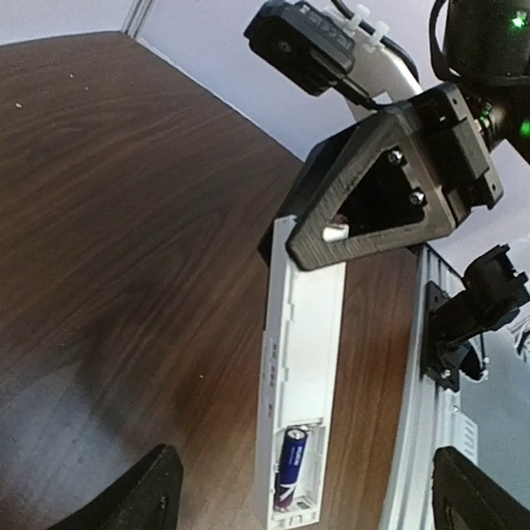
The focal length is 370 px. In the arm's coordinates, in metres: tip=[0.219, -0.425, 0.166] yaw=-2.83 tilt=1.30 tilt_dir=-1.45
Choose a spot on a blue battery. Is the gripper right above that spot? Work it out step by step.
Blue battery: pixel (296, 436)
Going straight down, the gripper lands at: (158, 517)
Offset right in the image ~ 0.026 m
Offset up in the image ~ 0.032 m
Image right, in the arm's axes = (cos(yaw), sin(yaw)) = (cos(-2.83), sin(-2.83)) = (-0.952, -0.307)
Image up, in the arm's axes = (-sin(yaw), cos(yaw)) = (0.307, -0.952)
Move = offset right * image right + offset up * image up = 0.026 * (-0.952, -0.307) + 0.032 * (0.307, -0.952) = (-0.015, -0.038) m
Goal = tip + move = (0.219, -0.425) + (-0.015, -0.038) = (0.204, -0.463) m
Distance to move = sqrt((-0.015)**2 + (-0.038)**2) = 0.041 m
Lined up (within 0.02 m)? 0.041 >= 0.02, so no
